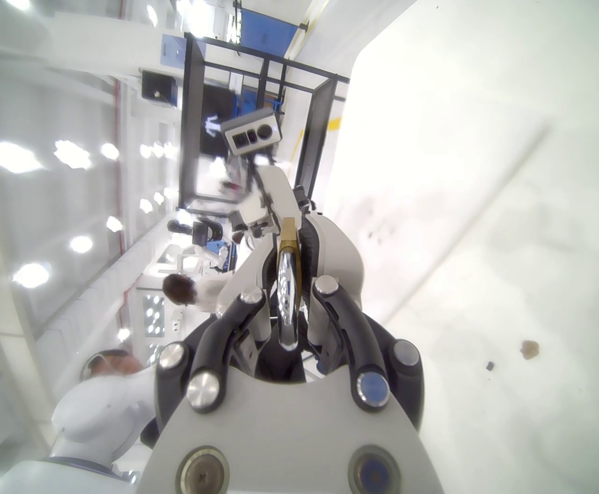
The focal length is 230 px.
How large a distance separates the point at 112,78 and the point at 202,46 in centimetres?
379.2

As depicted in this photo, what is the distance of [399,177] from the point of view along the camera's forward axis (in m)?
0.289

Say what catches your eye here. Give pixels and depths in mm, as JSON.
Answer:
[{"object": "chrome shackle", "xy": [287, 292], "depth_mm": 97}, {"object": "brown crumb", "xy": [530, 348], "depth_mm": 141}]

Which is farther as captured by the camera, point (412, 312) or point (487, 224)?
point (412, 312)

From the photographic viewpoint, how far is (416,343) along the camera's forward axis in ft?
0.781

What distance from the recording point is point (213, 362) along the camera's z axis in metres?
0.065

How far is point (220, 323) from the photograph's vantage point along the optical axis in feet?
0.250

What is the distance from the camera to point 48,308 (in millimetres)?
2977

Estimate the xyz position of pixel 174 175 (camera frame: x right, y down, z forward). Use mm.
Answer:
(-2672, -1415, 5061)

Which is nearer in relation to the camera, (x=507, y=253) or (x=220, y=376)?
(x=220, y=376)

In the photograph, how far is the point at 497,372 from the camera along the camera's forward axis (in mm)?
159

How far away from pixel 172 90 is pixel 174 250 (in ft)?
11.094

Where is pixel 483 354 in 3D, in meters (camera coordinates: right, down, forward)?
(0.156, 0.095, 0.171)

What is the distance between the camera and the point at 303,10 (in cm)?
287.3

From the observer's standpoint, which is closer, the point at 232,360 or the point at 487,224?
the point at 232,360

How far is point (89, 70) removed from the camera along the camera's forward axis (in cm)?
264.6

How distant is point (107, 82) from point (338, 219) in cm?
492.6

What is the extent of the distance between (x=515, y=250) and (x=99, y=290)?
16.579 feet
